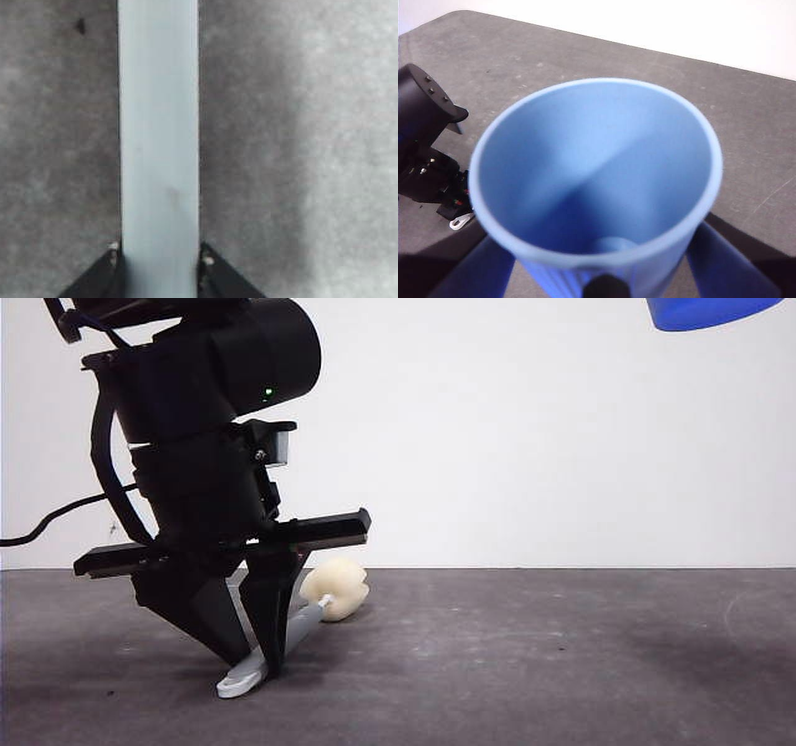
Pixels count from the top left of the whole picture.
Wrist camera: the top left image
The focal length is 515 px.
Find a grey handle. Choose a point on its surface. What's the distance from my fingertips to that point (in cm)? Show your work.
Where the fingertips would meet: pixel (160, 261), depth ≈ 13.3 cm
Grey handle: pixel (155, 146), depth ≈ 11.4 cm
Ahead = object depth − fingertip depth = 11.4 − 13.3 = -1.9 cm
Right of the fingertips ≈ -0.1 cm
Down from the fingertips ≈ -2.9 cm
Straight-line distance = √(ahead² + right² + down²) = √((-1.9)² + (-0.1)² + (-2.9)²) = 3.5 cm
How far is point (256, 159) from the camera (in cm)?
13.9
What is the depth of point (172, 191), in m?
0.115
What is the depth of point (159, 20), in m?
0.112
